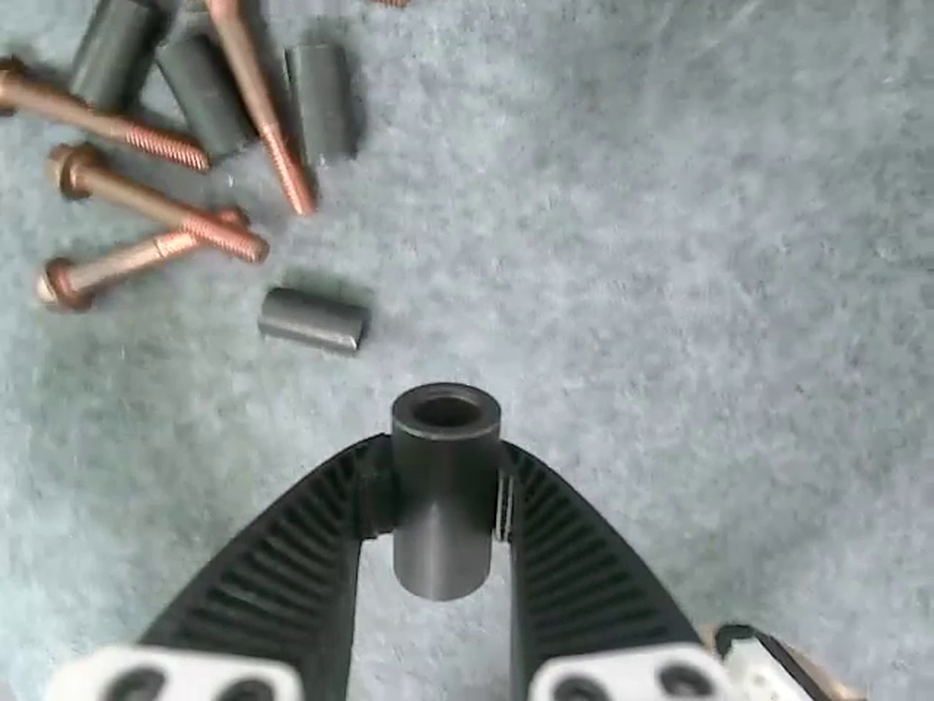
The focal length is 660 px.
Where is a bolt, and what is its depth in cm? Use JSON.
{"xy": [79, 171], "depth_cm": 21.1}
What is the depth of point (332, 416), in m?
0.248
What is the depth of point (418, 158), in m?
0.215
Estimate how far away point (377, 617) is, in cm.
27.7
